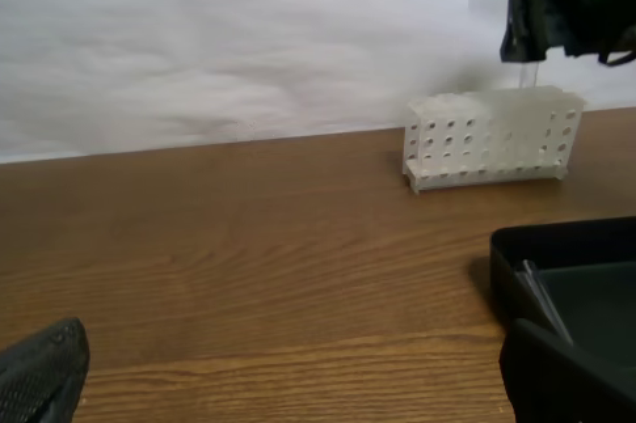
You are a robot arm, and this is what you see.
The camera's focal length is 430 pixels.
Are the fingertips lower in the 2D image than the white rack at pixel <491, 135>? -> yes
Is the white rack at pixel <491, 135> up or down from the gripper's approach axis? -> down
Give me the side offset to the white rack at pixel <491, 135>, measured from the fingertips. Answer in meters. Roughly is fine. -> right: 0.19 meters
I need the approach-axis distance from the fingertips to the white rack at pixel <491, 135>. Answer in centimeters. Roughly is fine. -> about 38 centimeters
